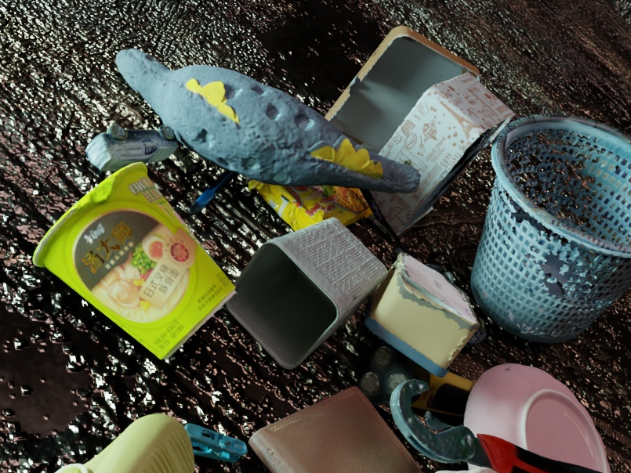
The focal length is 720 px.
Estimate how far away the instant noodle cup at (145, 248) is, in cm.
55.1
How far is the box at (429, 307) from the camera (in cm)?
67.5
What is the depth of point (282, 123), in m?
0.675
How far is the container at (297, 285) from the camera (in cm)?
64.9
